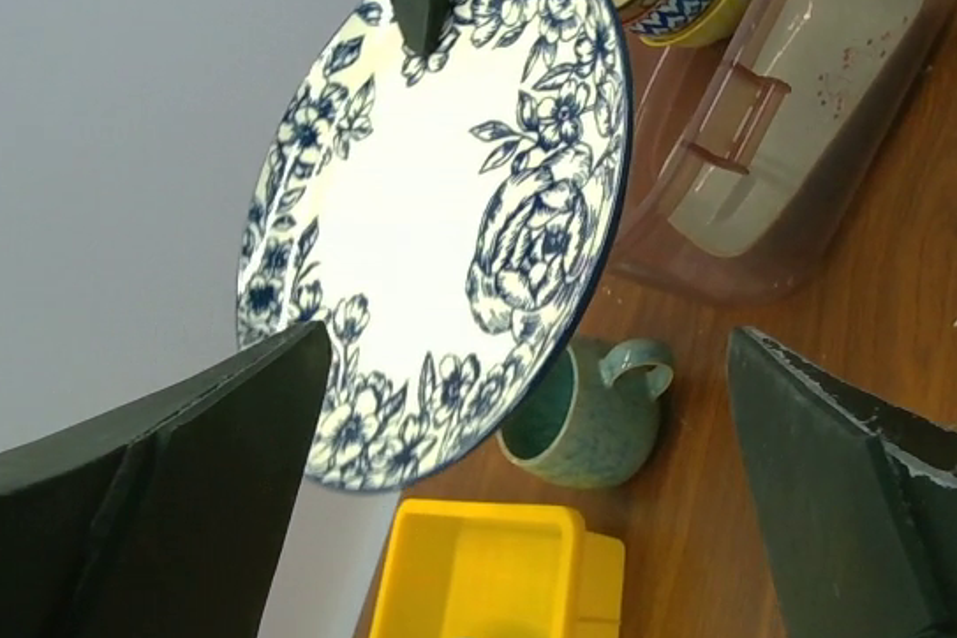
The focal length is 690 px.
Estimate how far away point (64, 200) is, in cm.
60.1
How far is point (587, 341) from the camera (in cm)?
47.4
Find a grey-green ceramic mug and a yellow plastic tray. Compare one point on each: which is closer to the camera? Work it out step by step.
Grey-green ceramic mug: pixel (580, 430), depth ≈ 43.3 cm
Yellow plastic tray: pixel (494, 575), depth ≈ 56.1 cm
Depths: 43.3 < 56.1
Answer: grey-green ceramic mug
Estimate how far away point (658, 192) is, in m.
0.323
